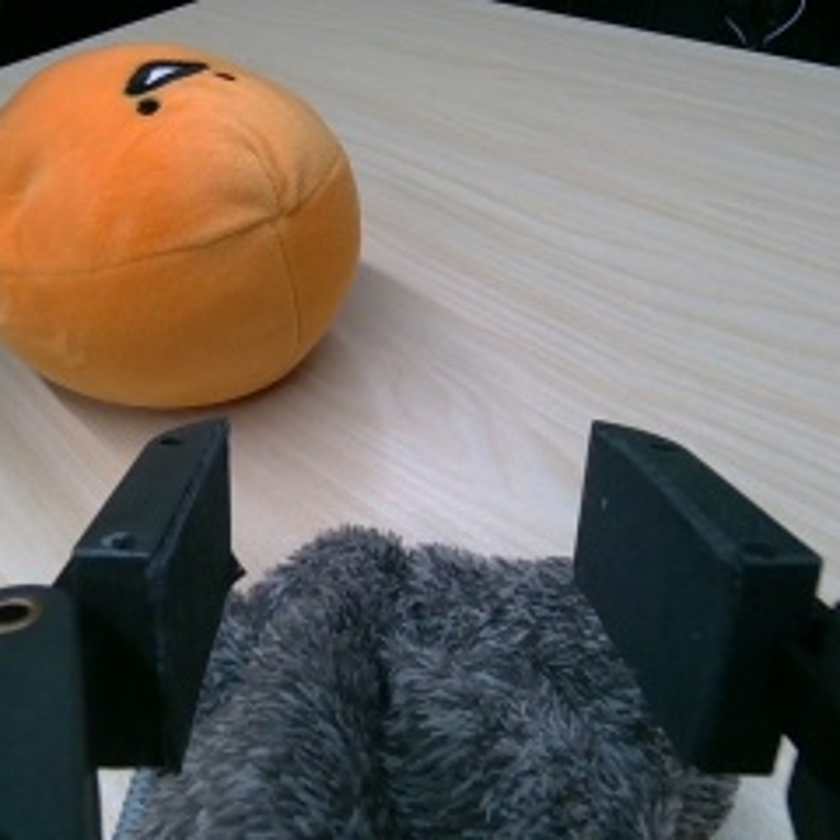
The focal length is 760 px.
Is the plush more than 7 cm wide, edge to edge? yes
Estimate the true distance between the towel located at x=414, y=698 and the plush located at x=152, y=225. 13.6 cm
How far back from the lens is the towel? 13.5 cm
